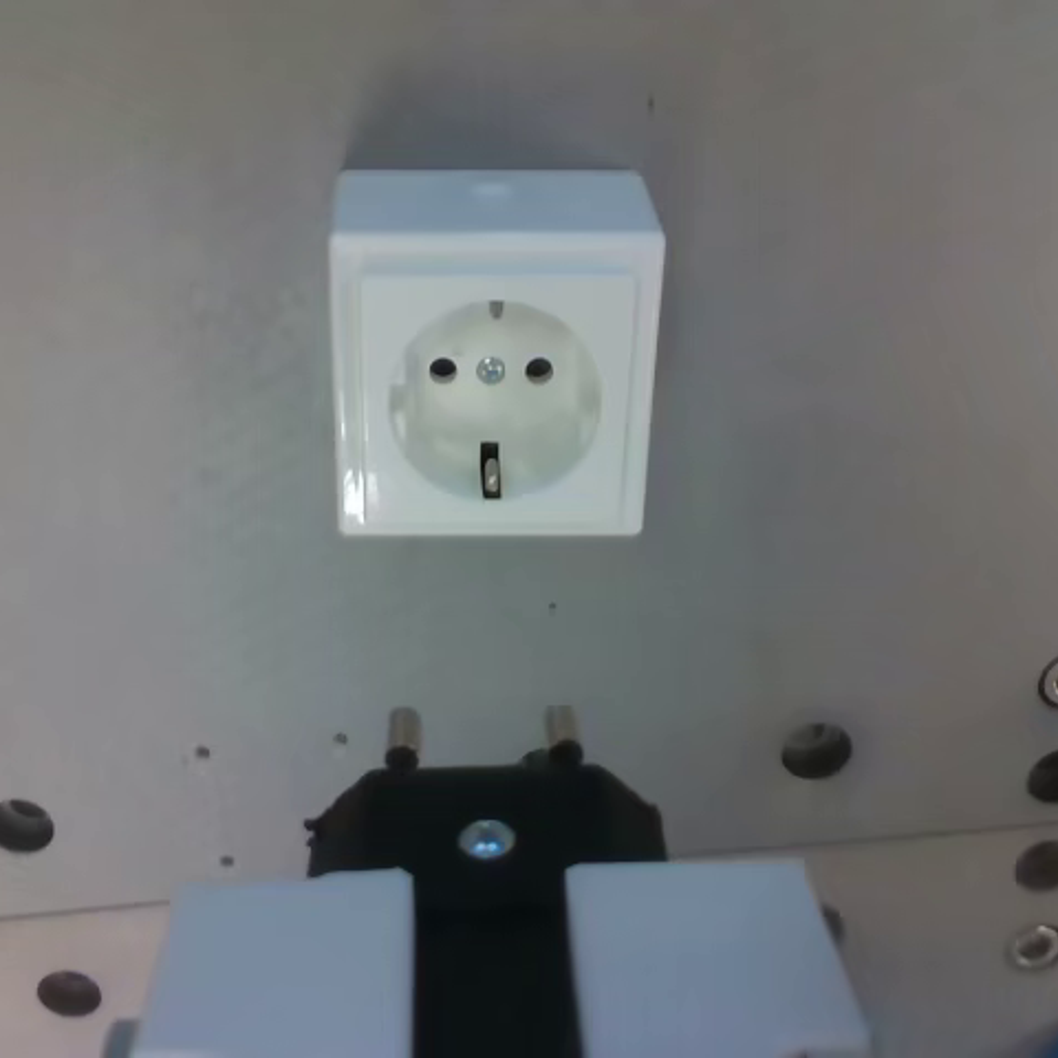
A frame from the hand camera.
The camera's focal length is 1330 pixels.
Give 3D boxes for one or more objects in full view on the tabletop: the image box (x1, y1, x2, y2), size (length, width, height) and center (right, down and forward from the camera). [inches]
- white power socket: [331, 172, 663, 536]; [2.4, 2.3, 2.0]; [-0.3, -1.5, 10.6] in

